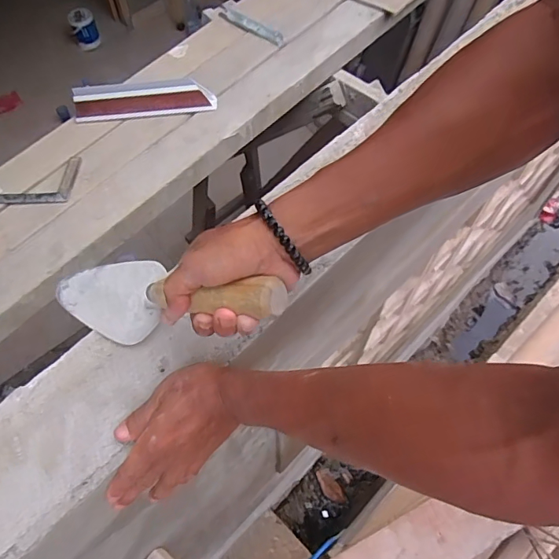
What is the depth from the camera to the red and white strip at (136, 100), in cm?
110.4
